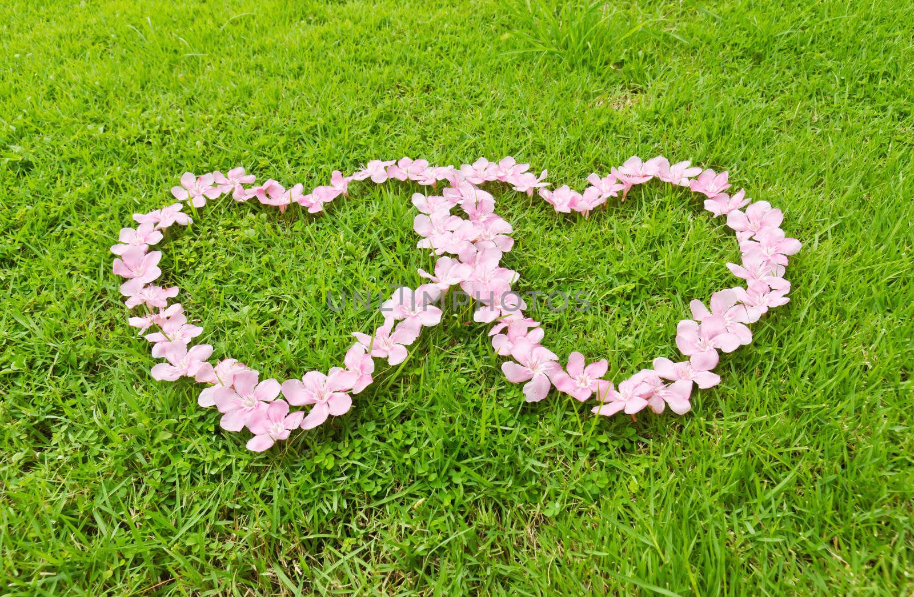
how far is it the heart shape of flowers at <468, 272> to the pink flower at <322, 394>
Around 5.1 inches, point to point.
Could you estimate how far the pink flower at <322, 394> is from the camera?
That's 17.6 inches.
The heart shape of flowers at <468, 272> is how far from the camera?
Roughly 19.4 inches from the viewpoint.
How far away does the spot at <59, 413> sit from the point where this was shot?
It's 18.1 inches away.
